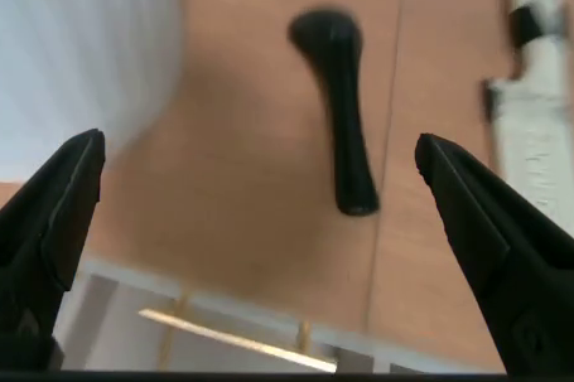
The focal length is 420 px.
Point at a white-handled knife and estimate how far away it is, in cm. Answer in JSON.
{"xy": [544, 144], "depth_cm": 22.6}
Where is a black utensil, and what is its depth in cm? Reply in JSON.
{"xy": [338, 105], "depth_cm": 22.3}
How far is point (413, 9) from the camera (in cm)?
29.0
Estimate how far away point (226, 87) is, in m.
0.236
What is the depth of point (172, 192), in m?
0.203
